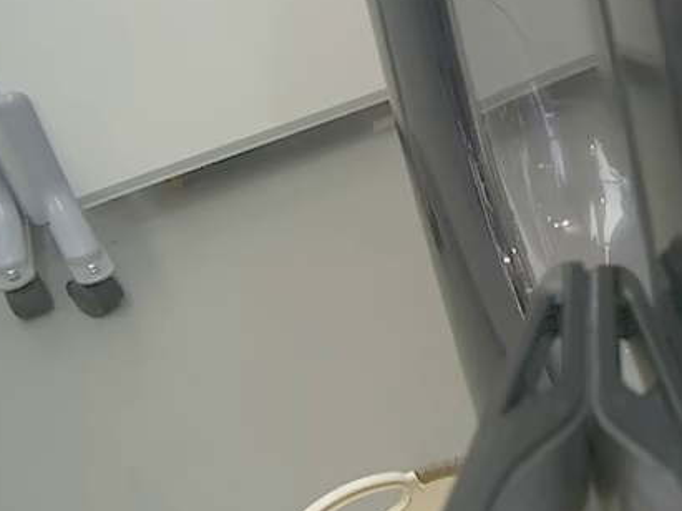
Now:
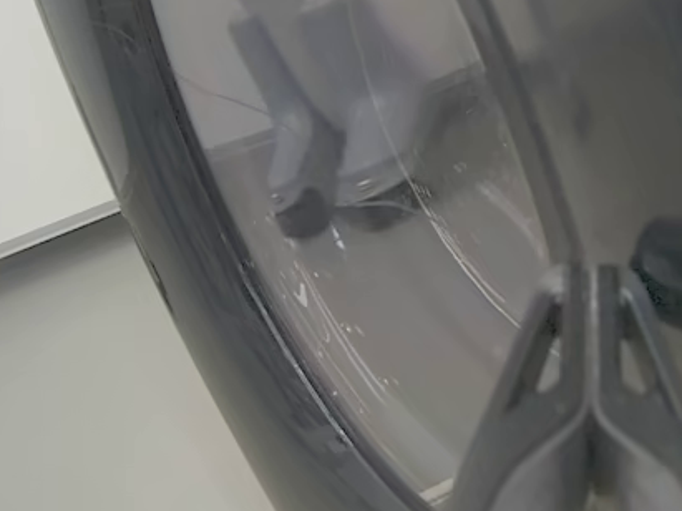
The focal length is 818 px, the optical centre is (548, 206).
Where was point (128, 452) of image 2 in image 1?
[325, 345]
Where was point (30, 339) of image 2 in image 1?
[225, 244]
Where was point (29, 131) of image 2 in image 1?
[228, 54]
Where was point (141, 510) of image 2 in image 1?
[342, 396]
